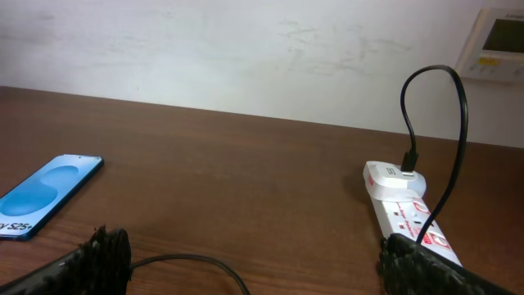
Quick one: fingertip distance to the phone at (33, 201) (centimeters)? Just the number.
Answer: 36.1
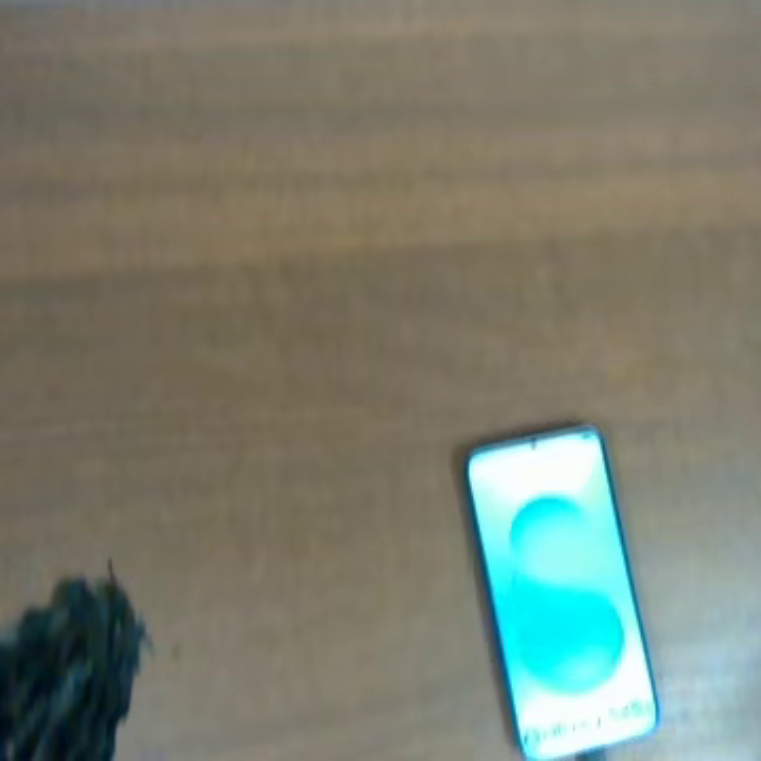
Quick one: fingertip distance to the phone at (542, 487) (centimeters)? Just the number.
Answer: 26.6
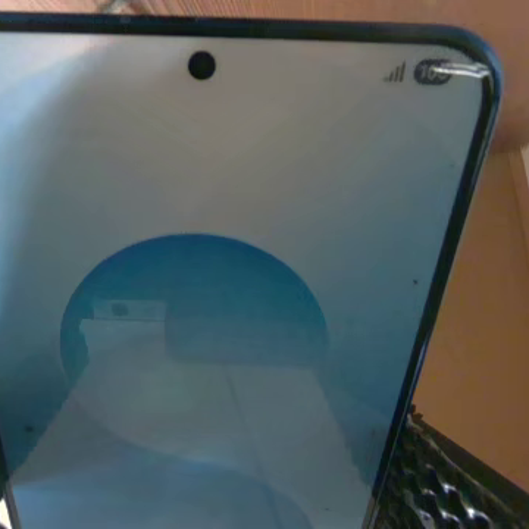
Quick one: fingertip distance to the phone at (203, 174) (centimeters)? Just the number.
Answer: 5.5
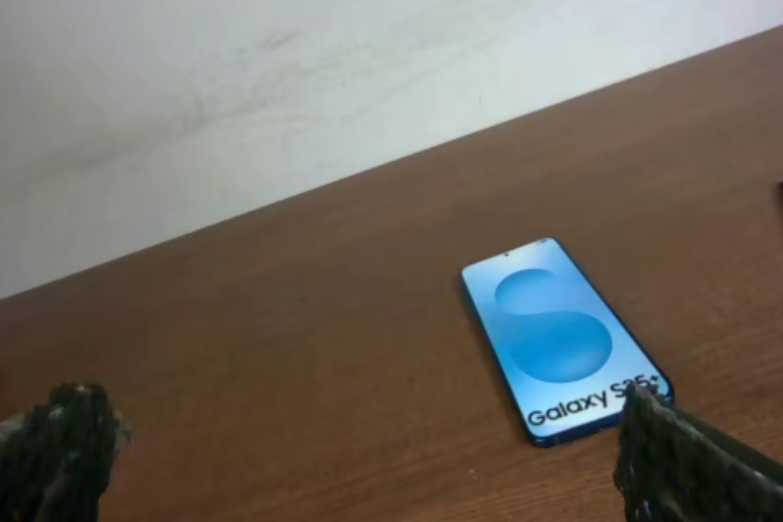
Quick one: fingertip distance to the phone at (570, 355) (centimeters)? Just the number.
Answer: 23.5
